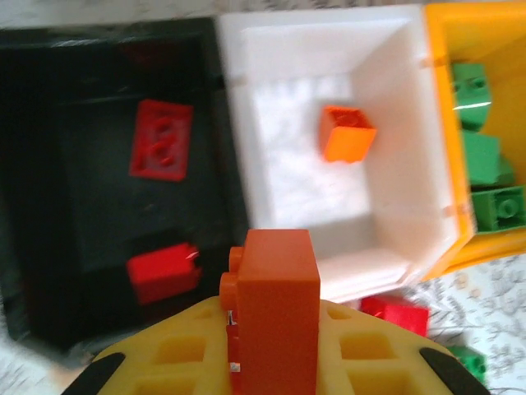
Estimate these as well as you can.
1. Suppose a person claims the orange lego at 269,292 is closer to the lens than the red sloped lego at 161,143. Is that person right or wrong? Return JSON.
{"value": "right"}
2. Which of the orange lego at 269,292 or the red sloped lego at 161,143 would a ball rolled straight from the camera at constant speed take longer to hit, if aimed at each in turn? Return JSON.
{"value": "the red sloped lego"}
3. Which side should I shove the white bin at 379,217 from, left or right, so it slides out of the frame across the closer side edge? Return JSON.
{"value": "left"}
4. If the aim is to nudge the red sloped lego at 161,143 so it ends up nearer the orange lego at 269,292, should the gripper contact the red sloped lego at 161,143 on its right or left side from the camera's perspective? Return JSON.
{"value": "left"}
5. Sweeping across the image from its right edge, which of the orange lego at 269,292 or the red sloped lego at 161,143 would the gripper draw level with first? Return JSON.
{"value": "the orange lego"}
